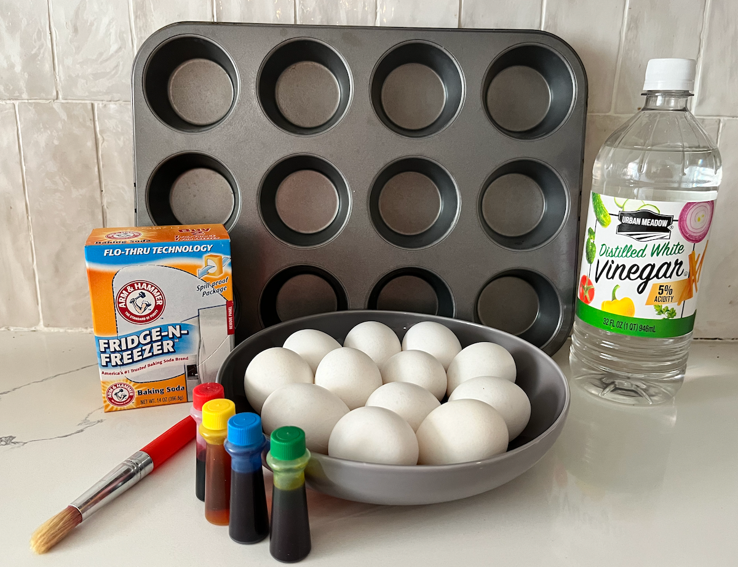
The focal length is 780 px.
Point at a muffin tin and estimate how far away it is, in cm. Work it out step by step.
Pixel: (372, 166)
Edges: (136, 118), (575, 207)
Size in pixels = sqrt((575 - 136)^2 + (207 - 118)^2) = 448 px
True size ≈ 36.3 cm
Distance = focal length * true size / size in pixels = 780 * 36.3 / 448 = 63.2 cm
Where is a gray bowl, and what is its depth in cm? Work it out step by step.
Pixel: (420, 476)
Edges: (216, 379), (558, 432)
Size in pixels = sqrt((558 - 216)^2 + (432 - 379)^2) = 346 px
True size ≈ 19.9 cm
Distance = focal length * true size / size in pixels = 780 * 19.9 / 346 = 44.9 cm
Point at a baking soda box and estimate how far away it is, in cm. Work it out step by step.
Pixel: (158, 310)
Edges: (147, 406), (169, 227)
Size in pixels = sqrt((169 - 147)^2 + (406 - 227)^2) = 180 px
True size ≈ 12.6 cm
Distance = focal length * true size / size in pixels = 780 * 12.6 / 180 = 54.6 cm
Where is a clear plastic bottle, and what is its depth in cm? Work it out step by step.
Pixel: (646, 245)
Edges: (623, 401), (676, 59)
Size in pixels = sqrt((676 - 623)^2 + (401 - 59)^2) = 346 px
True size ≈ 26.1 cm
Distance = focal length * true size / size in pixels = 780 * 26.1 / 346 = 58.8 cm
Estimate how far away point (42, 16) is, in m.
0.615
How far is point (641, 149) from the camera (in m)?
0.610
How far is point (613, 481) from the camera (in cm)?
49.1
